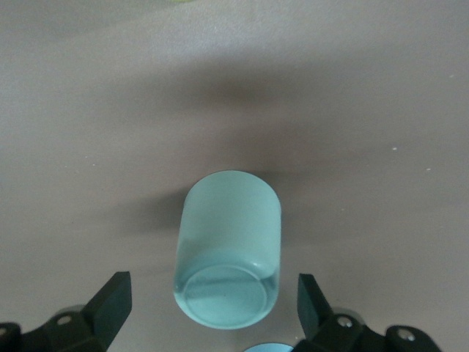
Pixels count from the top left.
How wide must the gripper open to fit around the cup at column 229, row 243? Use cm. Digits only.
5.8
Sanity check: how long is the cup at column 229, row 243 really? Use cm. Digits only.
10.3
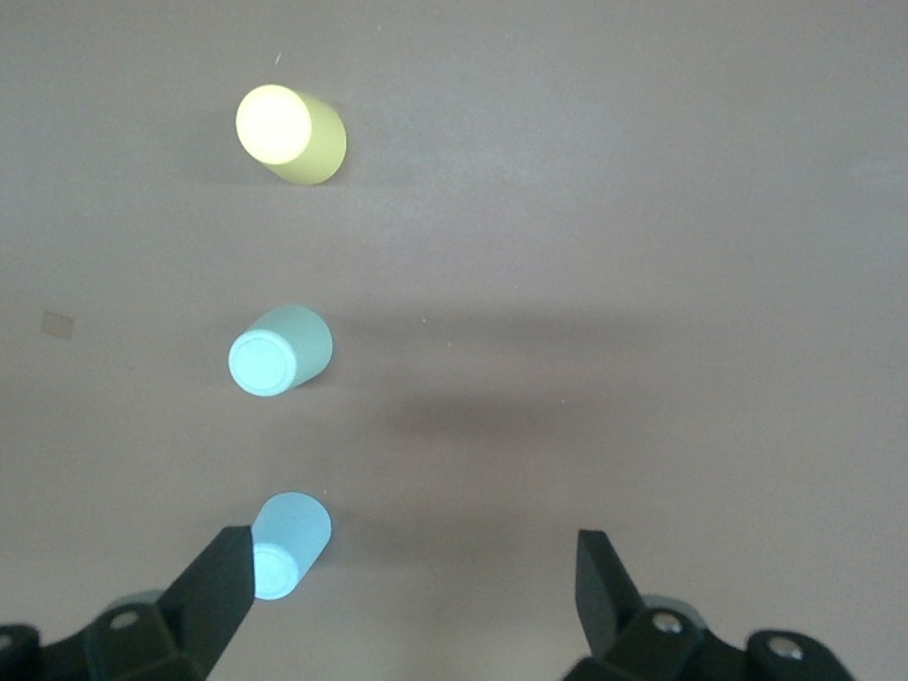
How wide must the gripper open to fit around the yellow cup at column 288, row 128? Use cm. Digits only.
6.3
